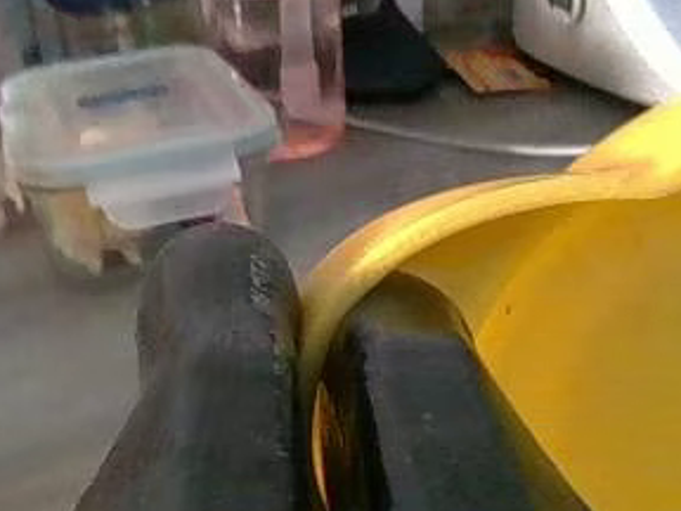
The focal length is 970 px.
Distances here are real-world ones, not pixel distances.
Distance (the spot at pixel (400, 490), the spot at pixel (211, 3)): 43.0 cm
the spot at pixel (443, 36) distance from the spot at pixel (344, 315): 55.8 cm
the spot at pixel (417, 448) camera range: 6.6 cm
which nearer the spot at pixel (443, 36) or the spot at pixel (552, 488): The spot at pixel (552, 488)
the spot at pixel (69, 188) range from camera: 34.8 cm
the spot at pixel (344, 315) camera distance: 8.9 cm
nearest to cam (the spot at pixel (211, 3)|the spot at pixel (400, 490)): The spot at pixel (400, 490)
